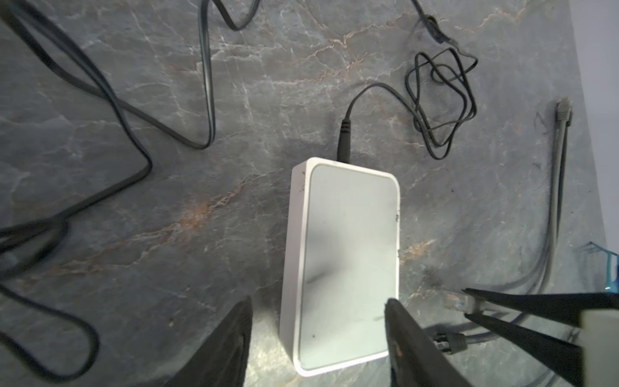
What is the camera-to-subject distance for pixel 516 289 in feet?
0.809

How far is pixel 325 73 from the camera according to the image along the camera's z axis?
6.04 inches

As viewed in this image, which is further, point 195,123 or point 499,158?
point 499,158

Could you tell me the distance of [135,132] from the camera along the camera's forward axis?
10.2cm

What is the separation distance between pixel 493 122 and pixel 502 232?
0.392ft

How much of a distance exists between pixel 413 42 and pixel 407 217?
0.493ft

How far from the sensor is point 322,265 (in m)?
0.116

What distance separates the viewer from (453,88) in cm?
22.0

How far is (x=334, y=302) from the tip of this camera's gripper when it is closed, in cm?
2.8

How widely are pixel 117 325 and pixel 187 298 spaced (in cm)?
2.7

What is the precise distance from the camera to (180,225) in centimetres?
10.7

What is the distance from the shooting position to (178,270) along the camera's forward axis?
0.105 metres

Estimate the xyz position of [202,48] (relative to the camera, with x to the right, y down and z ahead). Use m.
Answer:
(-0.059, -0.071, 0.117)

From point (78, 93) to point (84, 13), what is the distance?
0.035m

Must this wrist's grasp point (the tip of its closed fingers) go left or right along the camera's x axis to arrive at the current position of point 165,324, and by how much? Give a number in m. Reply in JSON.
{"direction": "left", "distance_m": 0.068}

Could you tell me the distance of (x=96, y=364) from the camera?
0.090m

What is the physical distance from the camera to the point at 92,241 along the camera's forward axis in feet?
0.304

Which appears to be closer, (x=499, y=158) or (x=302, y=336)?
(x=302, y=336)

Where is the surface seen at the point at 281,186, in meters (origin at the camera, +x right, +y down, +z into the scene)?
(-0.019, -0.002, 0.132)

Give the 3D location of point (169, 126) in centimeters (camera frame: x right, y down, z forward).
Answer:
(-7.2, -3.0, 10.9)

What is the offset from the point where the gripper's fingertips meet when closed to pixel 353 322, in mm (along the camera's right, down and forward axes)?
(23, 18, 29)

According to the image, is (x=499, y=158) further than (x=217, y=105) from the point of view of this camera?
Yes

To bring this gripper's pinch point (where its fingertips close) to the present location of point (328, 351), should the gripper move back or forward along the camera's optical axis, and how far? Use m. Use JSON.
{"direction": "forward", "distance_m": 0.021}

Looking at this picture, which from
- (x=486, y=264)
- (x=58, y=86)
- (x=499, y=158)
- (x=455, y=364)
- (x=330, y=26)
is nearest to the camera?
(x=58, y=86)

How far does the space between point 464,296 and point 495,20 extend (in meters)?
0.326

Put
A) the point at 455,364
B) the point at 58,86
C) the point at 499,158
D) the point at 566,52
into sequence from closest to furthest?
the point at 58,86, the point at 455,364, the point at 499,158, the point at 566,52

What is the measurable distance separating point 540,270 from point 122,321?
416 mm
